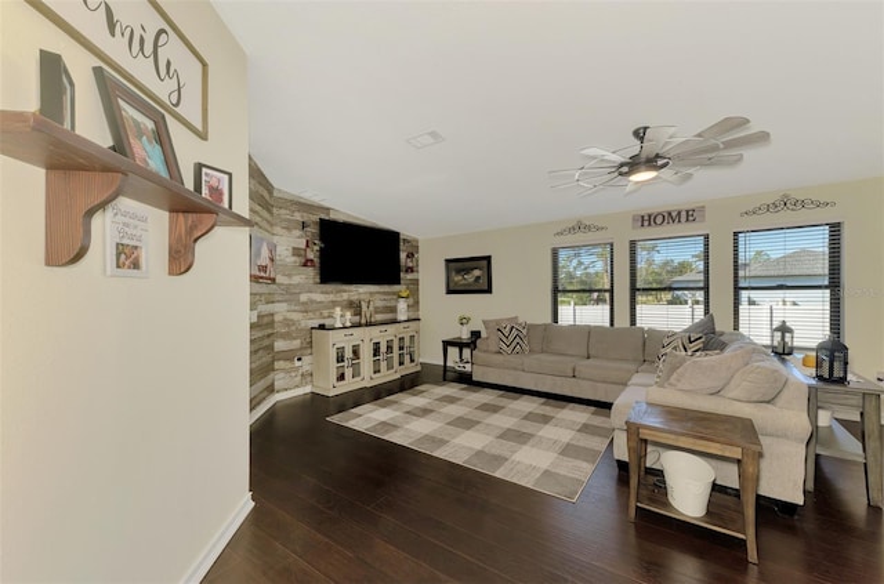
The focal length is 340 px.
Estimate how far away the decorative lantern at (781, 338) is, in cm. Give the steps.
Endpoints: (782, 320), (782, 356)
Actual size: about 32.4 cm
Apparent size = 356 - 320 = 36 px
Distance = focal length * actual size / apparent size = 340 * 32.4 / 36 = 306.0 cm
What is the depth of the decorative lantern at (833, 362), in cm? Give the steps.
Endpoints: (832, 334), (832, 383)
Actual size: about 31.6 cm
Apparent size = 383 - 334 = 49 px
Distance = focal length * actual size / apparent size = 340 * 31.6 / 49 = 219.3 cm
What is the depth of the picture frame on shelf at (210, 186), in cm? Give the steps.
Endpoints: (195, 163), (231, 209)
Actual size: about 30.7 cm
Apparent size = sqrt((231 - 195)^2 + (209 - 163)^2) = 58 px
Distance = focal length * actual size / apparent size = 340 * 30.7 / 58 = 180.0 cm
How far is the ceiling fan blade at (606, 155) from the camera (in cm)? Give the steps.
Endpoints: (581, 150), (627, 160)
Actual size: about 31.7 cm
Apparent size = sqrt((627 - 581)^2 + (160 - 150)^2) = 47 px
Distance = focal length * actual size / apparent size = 340 * 31.7 / 47 = 229.3 cm
